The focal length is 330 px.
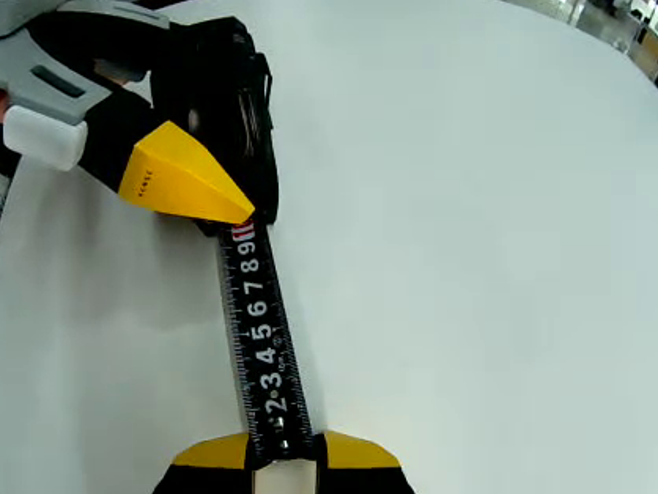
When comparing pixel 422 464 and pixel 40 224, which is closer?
pixel 422 464

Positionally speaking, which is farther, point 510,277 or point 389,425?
point 510,277

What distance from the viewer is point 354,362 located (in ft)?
0.446

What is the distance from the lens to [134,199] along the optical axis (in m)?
0.103

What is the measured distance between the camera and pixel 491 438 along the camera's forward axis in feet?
0.402

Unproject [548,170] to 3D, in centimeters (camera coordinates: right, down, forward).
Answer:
(15.9, -5.6, 19.7)

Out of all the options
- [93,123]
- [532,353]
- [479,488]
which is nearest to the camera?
[93,123]

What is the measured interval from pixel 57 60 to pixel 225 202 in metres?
0.097

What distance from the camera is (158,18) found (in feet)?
0.457

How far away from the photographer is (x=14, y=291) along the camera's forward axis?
137 mm

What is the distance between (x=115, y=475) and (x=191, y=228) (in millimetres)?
131

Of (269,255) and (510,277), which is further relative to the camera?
(510,277)

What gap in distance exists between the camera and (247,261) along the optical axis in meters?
0.125

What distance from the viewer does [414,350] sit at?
140 mm

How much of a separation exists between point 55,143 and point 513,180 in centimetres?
23.6

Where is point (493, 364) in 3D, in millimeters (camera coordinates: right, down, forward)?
(80, 54, 138)

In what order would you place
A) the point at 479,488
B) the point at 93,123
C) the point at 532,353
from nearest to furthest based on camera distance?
1. the point at 93,123
2. the point at 479,488
3. the point at 532,353

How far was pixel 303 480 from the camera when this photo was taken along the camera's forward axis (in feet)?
0.366

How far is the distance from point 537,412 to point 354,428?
3.75 inches

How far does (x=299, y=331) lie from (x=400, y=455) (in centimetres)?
7.1

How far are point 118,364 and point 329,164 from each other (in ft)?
0.498

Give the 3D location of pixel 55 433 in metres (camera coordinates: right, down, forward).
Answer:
(-0.136, 0.094, 0.105)

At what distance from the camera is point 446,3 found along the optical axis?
0.315m
